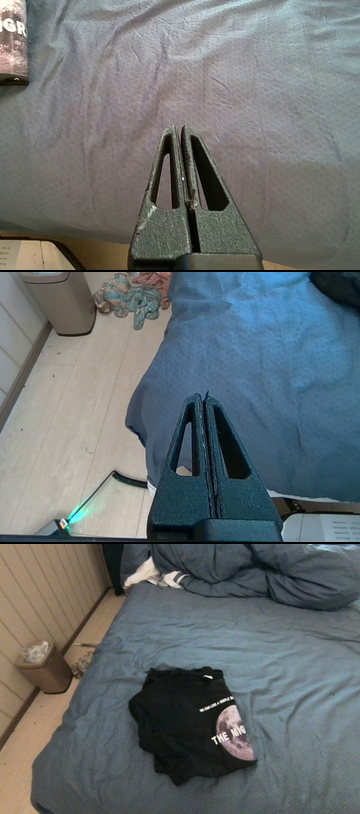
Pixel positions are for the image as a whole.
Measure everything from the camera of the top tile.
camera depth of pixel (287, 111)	26 centimeters.
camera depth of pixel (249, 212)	25 centimeters.
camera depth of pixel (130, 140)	26 centimeters.
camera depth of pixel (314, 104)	27 centimeters.
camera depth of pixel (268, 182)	25 centimeters.
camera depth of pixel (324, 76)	28 centimeters.
